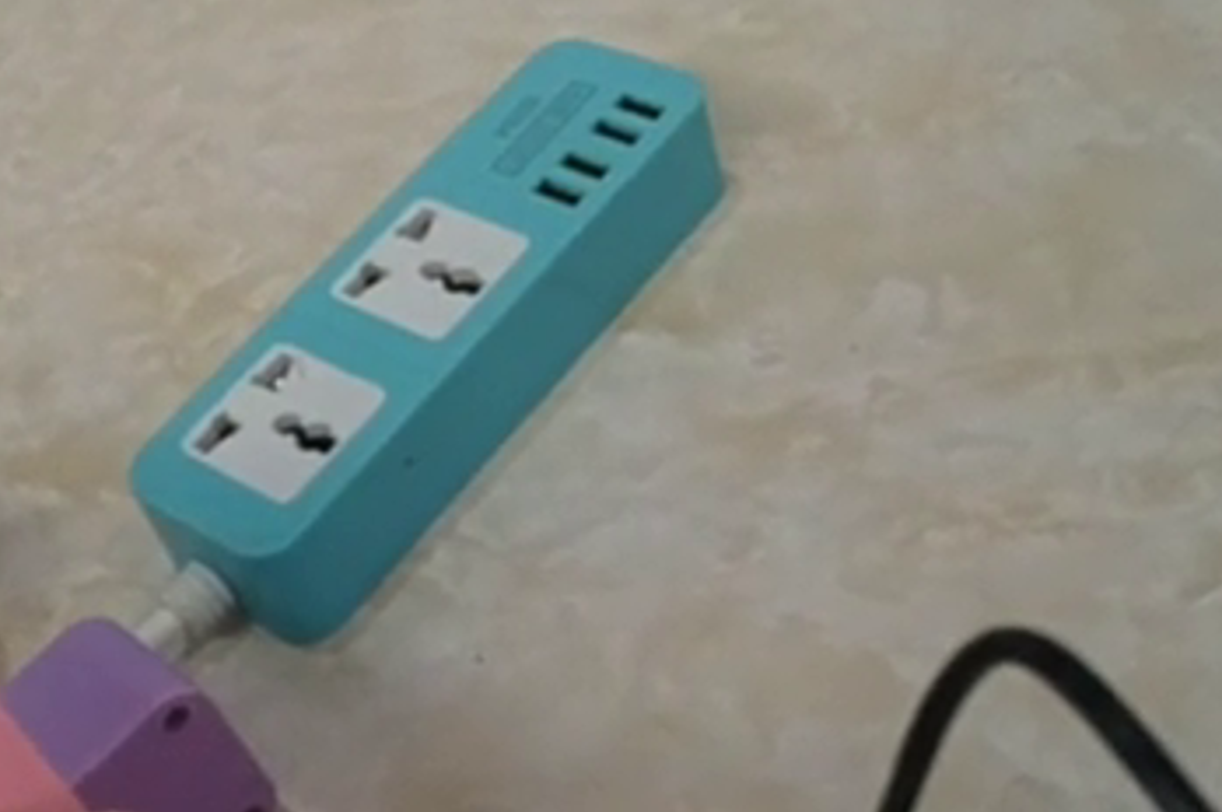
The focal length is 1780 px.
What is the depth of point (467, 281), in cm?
38.4
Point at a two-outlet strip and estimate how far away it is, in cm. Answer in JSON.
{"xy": [295, 481], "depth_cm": 36.3}
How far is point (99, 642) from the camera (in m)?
0.325
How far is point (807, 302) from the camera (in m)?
0.396
